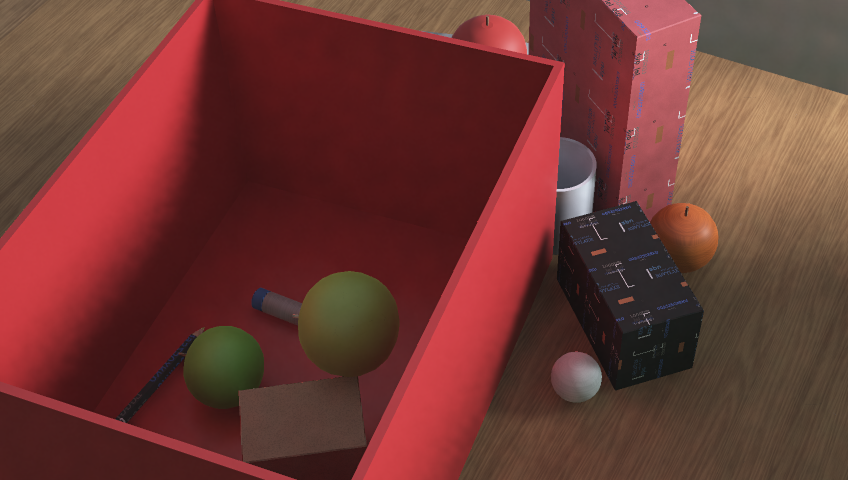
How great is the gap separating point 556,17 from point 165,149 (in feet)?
1.122

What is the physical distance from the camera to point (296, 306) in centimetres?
104.9

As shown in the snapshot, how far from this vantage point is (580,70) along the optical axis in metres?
1.056

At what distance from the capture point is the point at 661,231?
1058 mm

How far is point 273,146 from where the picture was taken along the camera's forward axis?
44.36 inches

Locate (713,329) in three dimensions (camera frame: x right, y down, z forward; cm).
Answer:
(24.0, 7.4, 104.6)

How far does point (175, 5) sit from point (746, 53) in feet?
2.139

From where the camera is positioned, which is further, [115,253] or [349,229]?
[349,229]

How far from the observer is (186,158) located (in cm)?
104.8

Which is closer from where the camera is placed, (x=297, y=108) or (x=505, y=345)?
(x=505, y=345)

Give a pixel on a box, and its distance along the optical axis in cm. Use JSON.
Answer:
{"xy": [304, 428], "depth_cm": 89.1}

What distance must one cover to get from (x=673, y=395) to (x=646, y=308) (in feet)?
0.276

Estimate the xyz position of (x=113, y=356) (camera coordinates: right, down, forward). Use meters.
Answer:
(-0.250, 0.094, 1.015)

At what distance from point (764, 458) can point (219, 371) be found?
1.377 feet

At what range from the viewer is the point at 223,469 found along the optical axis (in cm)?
71.8

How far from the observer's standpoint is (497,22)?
1.215 metres

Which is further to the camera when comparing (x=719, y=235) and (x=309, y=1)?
(x=309, y=1)

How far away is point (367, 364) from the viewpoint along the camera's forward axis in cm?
89.6
